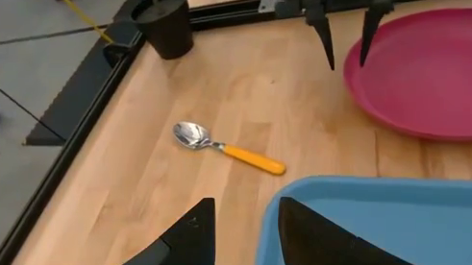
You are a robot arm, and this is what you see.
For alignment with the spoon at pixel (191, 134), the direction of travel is left.
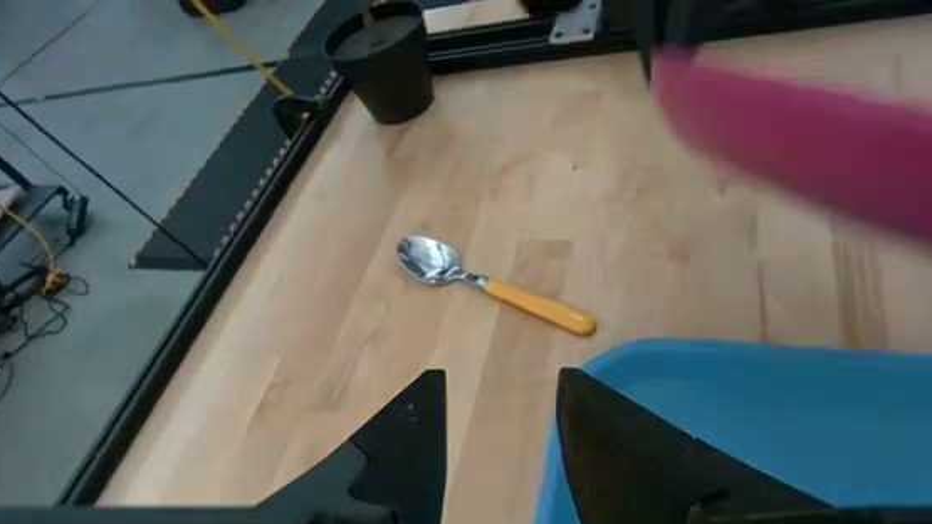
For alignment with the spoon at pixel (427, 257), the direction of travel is left.
